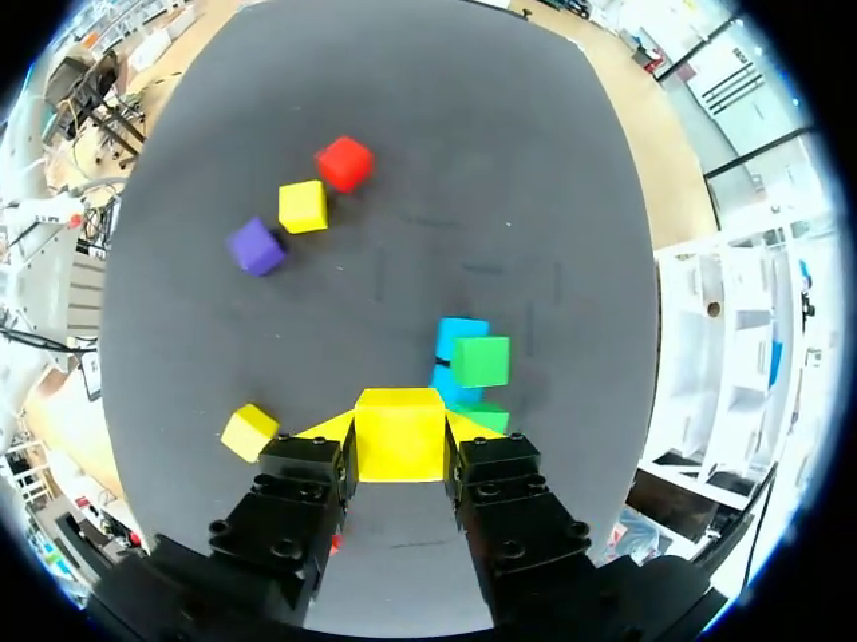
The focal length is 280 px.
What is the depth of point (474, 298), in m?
0.23
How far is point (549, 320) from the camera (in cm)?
23.3
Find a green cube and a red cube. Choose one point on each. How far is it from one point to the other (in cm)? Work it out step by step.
Green cube: at (480, 357), depth ≈ 16.3 cm
Red cube: at (343, 163), depth ≈ 19.0 cm
Difference in the image plane ≈ 16.7 cm
Depth difference = 19.0 − 16.3 = 2.7 cm
Straight-line distance = √(difference in the image plane² + depth difference²) = √(16.7² + 2.7²) = 16.9 cm
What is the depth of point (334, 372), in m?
0.21
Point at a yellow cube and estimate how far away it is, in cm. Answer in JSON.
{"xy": [301, 201], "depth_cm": 18.3}
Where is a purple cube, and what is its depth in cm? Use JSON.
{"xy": [255, 248], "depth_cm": 17.7}
